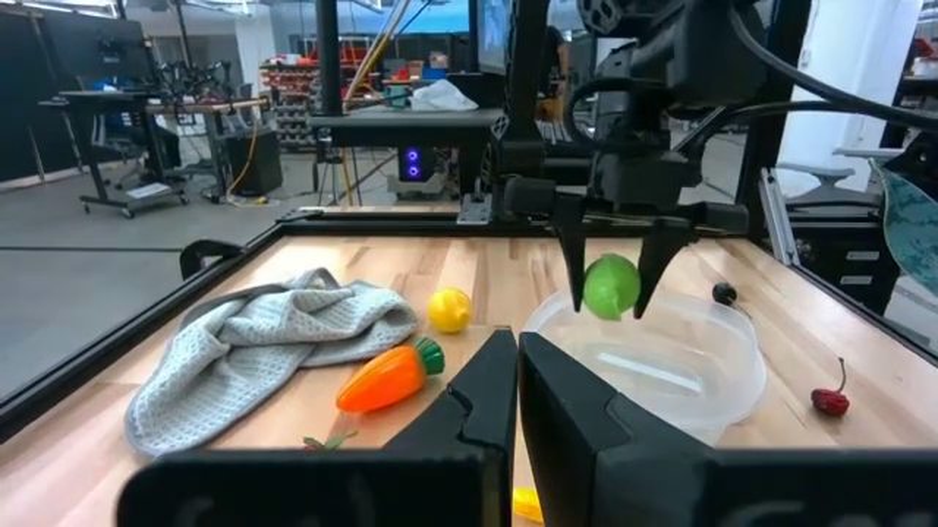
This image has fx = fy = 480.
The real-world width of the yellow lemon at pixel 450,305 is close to 4cm.
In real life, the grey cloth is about 22cm long.
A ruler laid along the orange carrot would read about 9cm.
